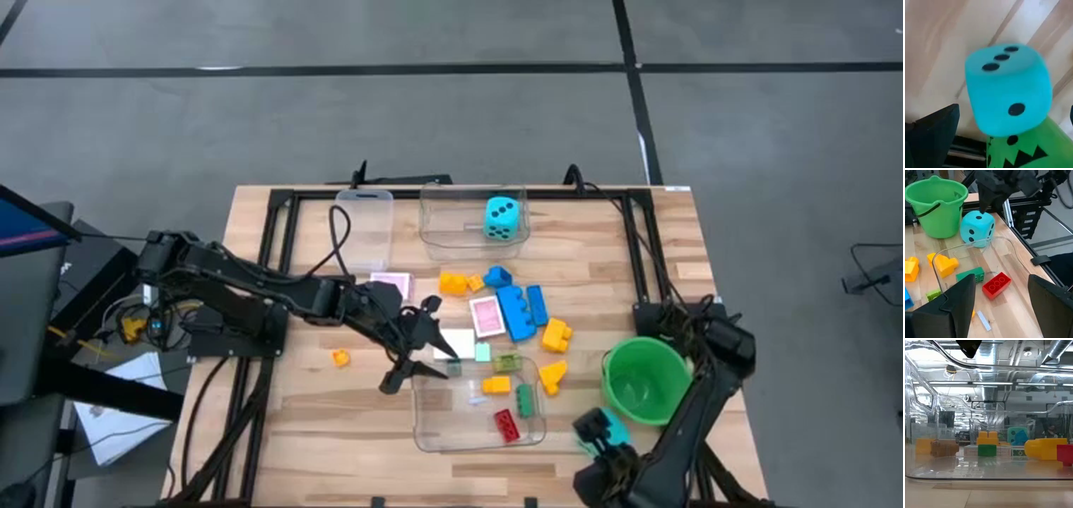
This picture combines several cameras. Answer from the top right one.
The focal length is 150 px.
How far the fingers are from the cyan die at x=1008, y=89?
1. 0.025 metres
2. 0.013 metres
1
